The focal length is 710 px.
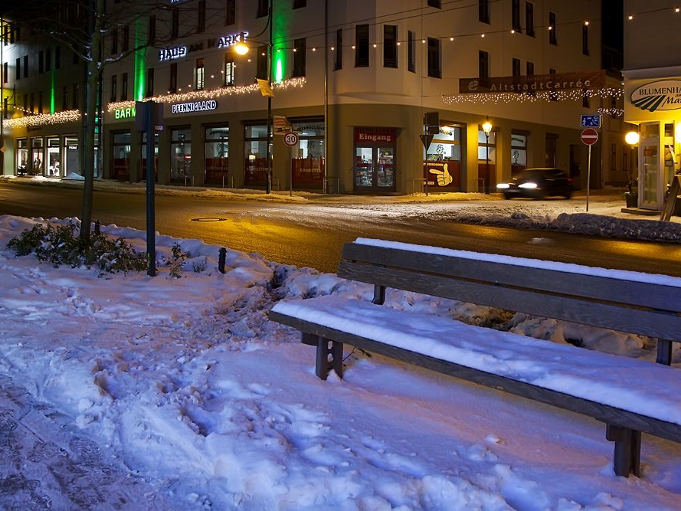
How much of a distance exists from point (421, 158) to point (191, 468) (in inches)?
1279

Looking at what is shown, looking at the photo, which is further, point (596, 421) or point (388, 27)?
point (388, 27)

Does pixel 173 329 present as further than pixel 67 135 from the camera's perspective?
No

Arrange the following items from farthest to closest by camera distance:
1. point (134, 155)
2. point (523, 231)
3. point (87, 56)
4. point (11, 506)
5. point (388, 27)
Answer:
1. point (134, 155)
2. point (388, 27)
3. point (523, 231)
4. point (87, 56)
5. point (11, 506)

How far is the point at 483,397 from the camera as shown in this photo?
4821 millimetres

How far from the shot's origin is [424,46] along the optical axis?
34.6 m

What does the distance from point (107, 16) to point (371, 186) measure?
2531cm

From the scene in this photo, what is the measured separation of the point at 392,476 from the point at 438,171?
34.2 m

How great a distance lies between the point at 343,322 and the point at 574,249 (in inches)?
393

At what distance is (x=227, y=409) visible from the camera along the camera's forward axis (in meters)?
4.38

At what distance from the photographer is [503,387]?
12.8 ft

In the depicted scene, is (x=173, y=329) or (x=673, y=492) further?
(x=173, y=329)

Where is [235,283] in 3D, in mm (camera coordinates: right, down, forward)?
(-1251, 338, 8471)

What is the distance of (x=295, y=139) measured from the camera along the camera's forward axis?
99.9 feet

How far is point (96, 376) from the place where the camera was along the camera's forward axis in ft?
16.4

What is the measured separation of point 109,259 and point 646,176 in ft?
63.6

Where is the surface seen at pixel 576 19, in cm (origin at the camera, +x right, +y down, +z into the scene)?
(1551, -1551, 4683)

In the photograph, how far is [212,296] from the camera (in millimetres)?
7856

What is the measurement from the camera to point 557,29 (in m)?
44.7

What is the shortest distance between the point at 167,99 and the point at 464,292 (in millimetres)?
41097

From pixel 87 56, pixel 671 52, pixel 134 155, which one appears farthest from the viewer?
pixel 134 155

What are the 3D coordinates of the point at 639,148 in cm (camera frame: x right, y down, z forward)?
(986, -354, 2352)

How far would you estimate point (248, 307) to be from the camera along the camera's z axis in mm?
7531
